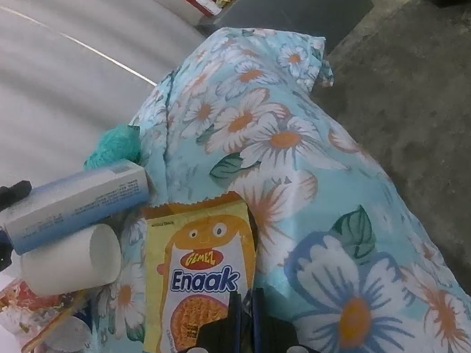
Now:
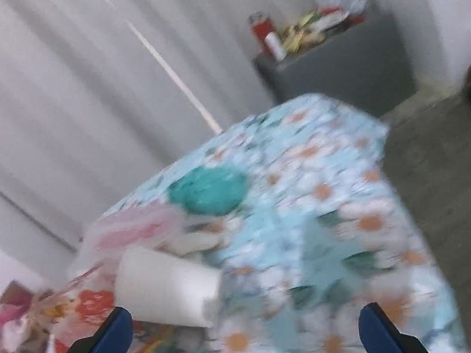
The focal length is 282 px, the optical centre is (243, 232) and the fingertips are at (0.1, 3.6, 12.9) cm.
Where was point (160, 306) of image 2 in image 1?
[59, 277]
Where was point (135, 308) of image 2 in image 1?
[42, 284]
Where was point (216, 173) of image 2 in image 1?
[109, 136]
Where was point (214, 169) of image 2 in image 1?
[108, 133]
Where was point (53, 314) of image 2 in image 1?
out of view
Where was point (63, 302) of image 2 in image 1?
[8, 294]
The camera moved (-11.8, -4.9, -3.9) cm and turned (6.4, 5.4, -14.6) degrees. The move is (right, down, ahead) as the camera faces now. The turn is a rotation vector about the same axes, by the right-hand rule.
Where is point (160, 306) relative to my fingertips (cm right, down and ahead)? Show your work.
Same point in image 1: (59, 277)
Lens distortion: too large to triangulate
Depth by eye ≈ 22.1 cm
Right of the camera ≈ -6.9 cm
Down from the camera ≈ 6.2 cm
Offset = (right, down, depth) - fingertips = (-6.9, 6.2, 22.1) - (0.1, 3.6, 12.9) = (-7.0, 2.6, 9.2) cm
Is that point where the fingertips would close? no
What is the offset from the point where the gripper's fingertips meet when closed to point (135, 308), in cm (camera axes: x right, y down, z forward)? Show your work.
Same point in image 1: (42, 284)
Lens distortion: too large to triangulate
Depth by eye ≈ 21.5 cm
Right of the camera ≈ -9.0 cm
Down from the camera ≈ 6.3 cm
Offset = (right, down, depth) - fingertips = (-9.0, 6.3, 21.5) - (0.1, 3.6, 12.9) = (-9.1, 2.7, 8.6) cm
Is that point where the fingertips would close? no
